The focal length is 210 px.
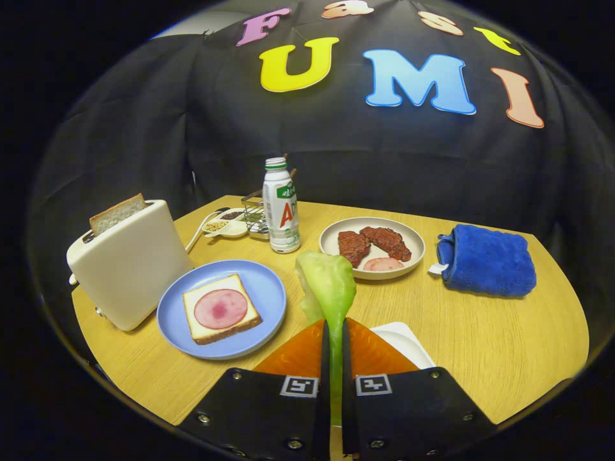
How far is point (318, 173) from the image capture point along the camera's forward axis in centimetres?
68.0

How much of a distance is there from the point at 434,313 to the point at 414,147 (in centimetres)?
52.9

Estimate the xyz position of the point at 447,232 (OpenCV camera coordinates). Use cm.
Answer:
(35.2, 0.1, 44.8)

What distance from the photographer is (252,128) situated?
2.231 feet

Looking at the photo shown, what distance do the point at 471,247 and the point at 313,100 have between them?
2.137ft

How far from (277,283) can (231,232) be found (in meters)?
0.27

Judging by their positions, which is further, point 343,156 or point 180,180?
point 180,180

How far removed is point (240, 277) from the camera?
0.33m

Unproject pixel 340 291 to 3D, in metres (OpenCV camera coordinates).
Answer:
(0.023, 0.051, 0.146)

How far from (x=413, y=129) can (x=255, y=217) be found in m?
0.53

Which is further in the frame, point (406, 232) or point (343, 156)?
point (343, 156)

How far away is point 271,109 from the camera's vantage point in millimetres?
621

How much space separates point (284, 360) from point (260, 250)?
37.8cm

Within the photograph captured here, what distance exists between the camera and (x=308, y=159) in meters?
0.67

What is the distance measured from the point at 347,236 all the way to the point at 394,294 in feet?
0.61

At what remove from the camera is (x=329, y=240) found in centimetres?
43.8

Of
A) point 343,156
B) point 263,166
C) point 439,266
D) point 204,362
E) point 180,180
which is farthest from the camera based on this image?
point 180,180

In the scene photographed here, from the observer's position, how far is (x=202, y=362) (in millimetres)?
187

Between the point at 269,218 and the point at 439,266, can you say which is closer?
the point at 439,266

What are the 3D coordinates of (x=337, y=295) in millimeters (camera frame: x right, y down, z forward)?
(21, 54, 144)

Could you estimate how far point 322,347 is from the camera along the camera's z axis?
0.321 ft

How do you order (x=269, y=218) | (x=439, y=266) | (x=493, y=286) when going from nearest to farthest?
1. (x=493, y=286)
2. (x=439, y=266)
3. (x=269, y=218)

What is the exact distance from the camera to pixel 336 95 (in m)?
0.53
